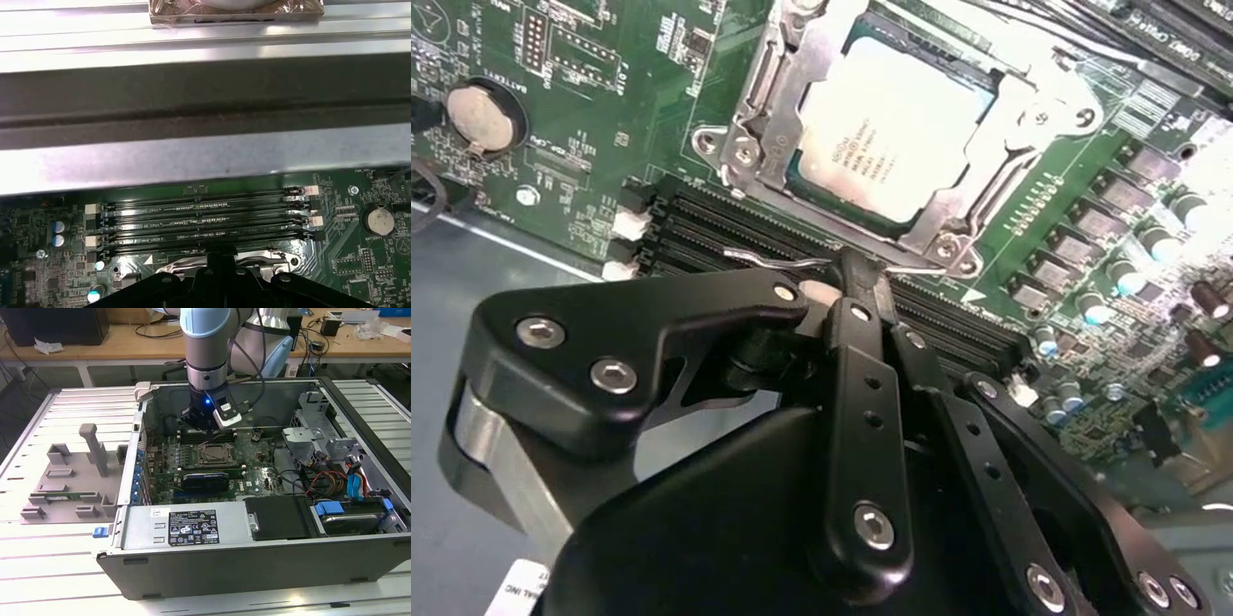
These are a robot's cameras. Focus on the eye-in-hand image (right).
The cpu at x=891, y=122 is how far from the camera in millimetres? Number only.
=> 142
What's the camera's distance to the motherboard socket at x=764, y=135 in millimetres? Number only.
=> 149
What depth does the camera see the spot at pixel x=930, y=316 at in millimetres? Number only.
=> 188
Depth ordering question: the spot at pixel x=463, y=214 in front of the spot at pixel x=907, y=82 relative to the camera? (yes/no)
=> no
